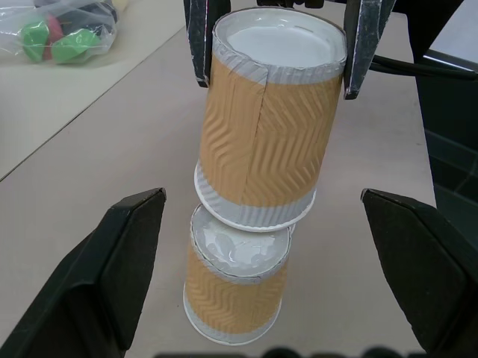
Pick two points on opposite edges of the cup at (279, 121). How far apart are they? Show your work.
True span ≈ 4.7 cm
Endpoints: (205, 112), (330, 128)
Span in the image = sqrt((330 - 205)^2 + (128 - 112)^2) = 126 px
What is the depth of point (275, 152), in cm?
10.6
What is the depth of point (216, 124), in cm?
10.9
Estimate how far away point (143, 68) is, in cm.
40.8
